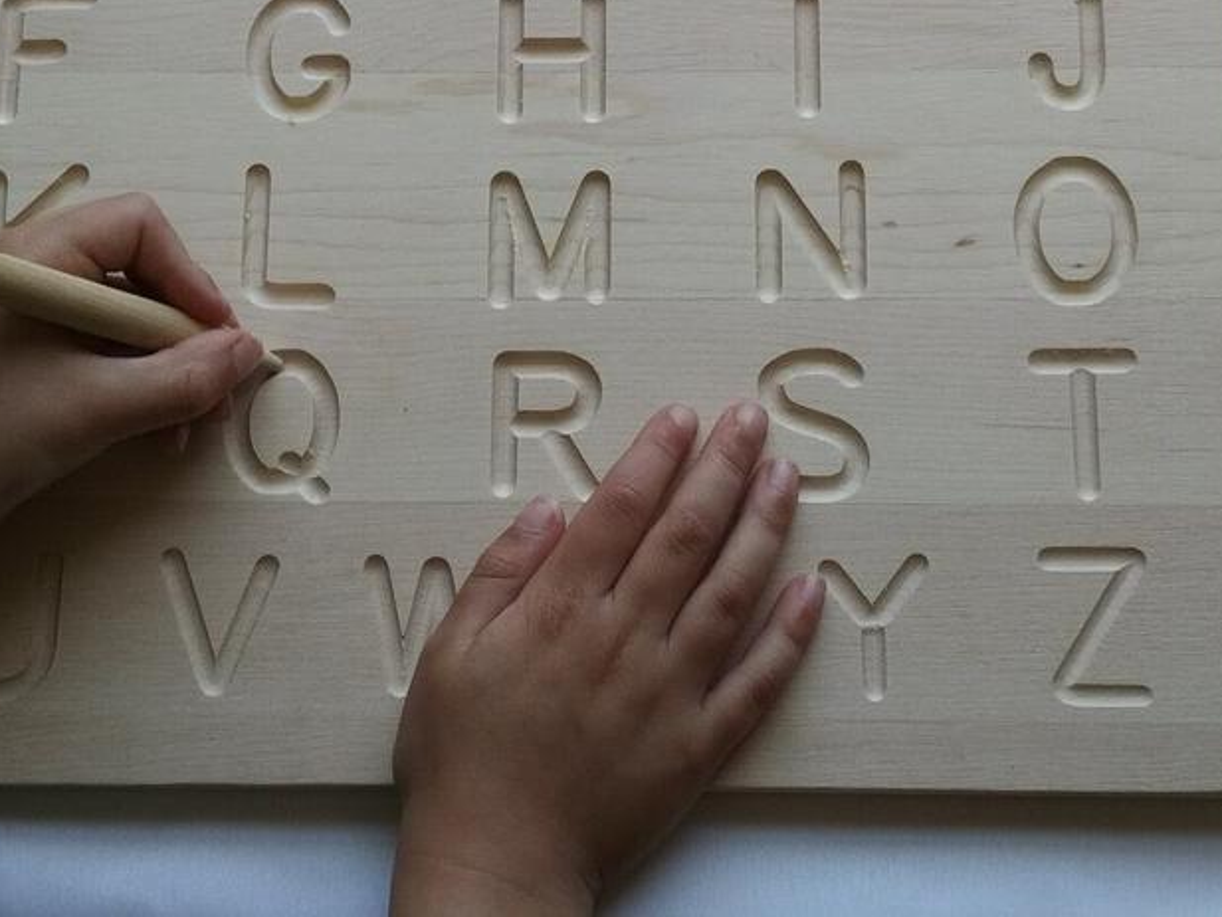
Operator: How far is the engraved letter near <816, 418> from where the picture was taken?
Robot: 66.6 centimetres.
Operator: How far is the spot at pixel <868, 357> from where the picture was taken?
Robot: 66.7 centimetres.
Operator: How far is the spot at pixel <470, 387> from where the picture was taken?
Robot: 66.8 centimetres.
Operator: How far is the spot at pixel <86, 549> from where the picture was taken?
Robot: 66.6 centimetres.
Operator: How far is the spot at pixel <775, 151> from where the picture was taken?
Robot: 67.9 centimetres.
